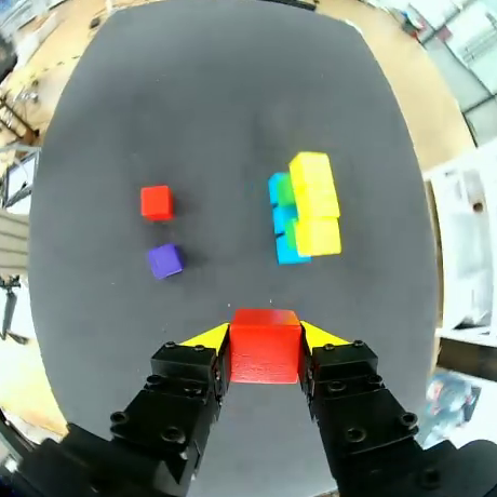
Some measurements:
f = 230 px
Is the breadth of the yellow cube located at (317, 234) smaller than 0.78 in? Answer: No
